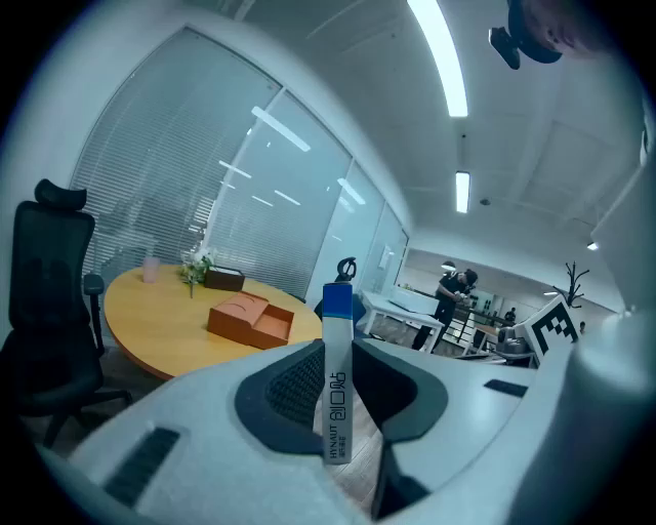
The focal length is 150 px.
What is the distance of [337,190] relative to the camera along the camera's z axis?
1.69 m

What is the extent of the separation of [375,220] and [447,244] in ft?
8.00

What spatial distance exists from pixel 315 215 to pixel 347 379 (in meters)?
1.58

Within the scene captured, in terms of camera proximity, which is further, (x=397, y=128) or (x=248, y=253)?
(x=397, y=128)

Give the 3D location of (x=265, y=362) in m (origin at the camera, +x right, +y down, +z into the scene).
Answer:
(-0.034, 0.051, 0.069)

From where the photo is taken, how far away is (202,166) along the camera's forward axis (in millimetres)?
760

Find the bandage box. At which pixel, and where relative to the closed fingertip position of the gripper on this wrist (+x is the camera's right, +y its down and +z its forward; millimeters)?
(337,378), offset (-4, 28, -15)

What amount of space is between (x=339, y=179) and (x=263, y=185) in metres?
0.92

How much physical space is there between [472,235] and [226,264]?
480.8 centimetres

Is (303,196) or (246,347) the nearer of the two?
(246,347)

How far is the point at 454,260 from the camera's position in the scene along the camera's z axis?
3.40m

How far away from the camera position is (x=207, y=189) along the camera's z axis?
0.83m

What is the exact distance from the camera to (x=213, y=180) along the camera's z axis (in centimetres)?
84.7

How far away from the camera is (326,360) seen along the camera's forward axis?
9.7cm

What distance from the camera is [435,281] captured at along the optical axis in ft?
12.46

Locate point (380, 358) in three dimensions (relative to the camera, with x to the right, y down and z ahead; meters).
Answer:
(0.027, 0.053, 0.077)

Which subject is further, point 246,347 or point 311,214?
point 311,214

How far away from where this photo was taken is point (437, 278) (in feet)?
12.40
